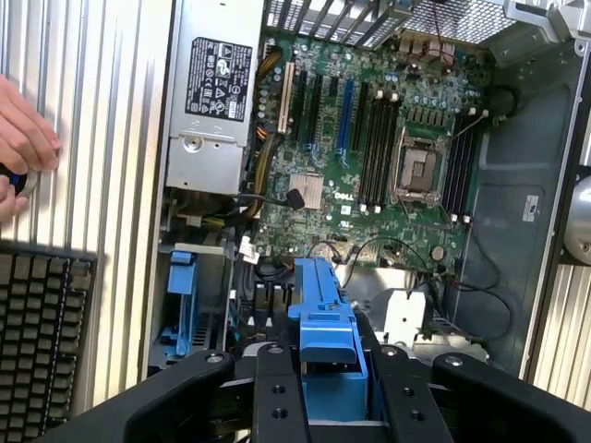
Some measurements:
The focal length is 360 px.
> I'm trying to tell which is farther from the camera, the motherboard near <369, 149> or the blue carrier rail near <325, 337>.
That's the motherboard.
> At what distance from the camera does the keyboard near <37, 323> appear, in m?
It's 0.437m away.
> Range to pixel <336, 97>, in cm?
I'd say 47.7cm.
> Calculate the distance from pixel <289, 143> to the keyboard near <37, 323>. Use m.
About 0.383m apart.
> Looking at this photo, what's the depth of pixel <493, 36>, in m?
0.425m or so.
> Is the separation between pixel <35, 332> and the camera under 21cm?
no
